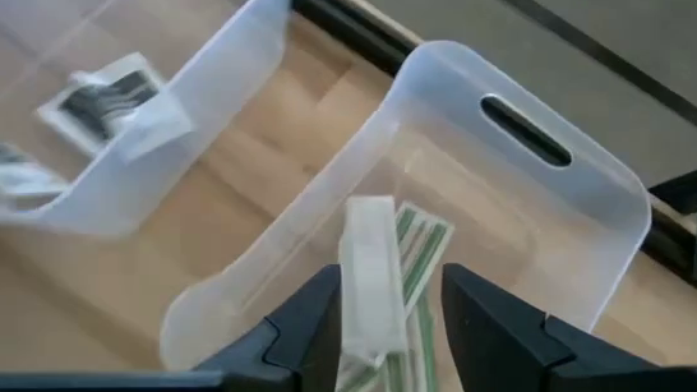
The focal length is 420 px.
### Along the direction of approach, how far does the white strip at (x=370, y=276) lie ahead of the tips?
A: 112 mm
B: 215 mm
A

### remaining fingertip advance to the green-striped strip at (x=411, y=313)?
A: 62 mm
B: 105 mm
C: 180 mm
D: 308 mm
B

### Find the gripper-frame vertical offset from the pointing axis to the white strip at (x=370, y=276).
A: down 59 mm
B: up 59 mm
A

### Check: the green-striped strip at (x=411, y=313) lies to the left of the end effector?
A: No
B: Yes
A

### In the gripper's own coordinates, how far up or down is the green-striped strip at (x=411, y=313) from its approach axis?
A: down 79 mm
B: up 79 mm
A

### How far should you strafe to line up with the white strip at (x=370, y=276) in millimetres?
Left 5 mm.

